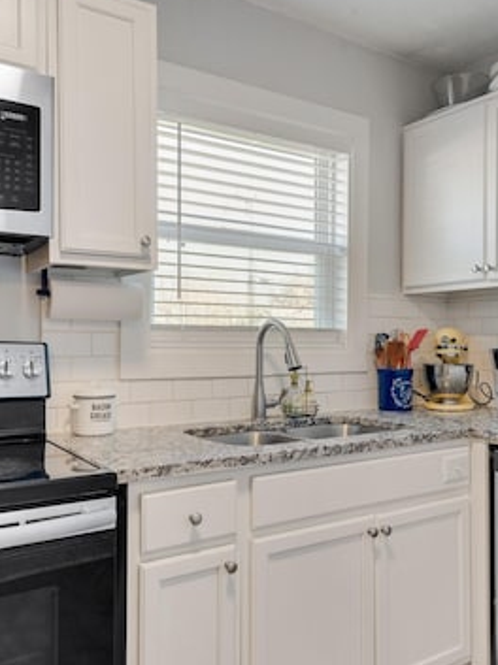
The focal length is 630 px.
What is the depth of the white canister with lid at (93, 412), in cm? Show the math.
Endpoints: (93, 389), (93, 436)
True size ≈ 14.3 cm
Size in the image = 436 − 389 = 47 px
Depth = focal length × true size / size in the image = 630 × 14.3 / 47 = 191.7 cm
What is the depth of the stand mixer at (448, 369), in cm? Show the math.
Endpoints: (449, 327), (449, 411)
True size ≈ 35.9 cm
Size in the image = 411 − 327 = 84 px
Depth = focal length × true size / size in the image = 630 × 35.9 / 84 = 269.2 cm
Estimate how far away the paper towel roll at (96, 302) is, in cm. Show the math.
Endpoints: (48, 298), (145, 301)
True size ≈ 29.4 cm
Size in the image = √((145 − 48)² + (301 − 298)²) = 97 px
Depth = focal length × true size / size in the image = 630 × 29.4 / 97 = 190.9 cm
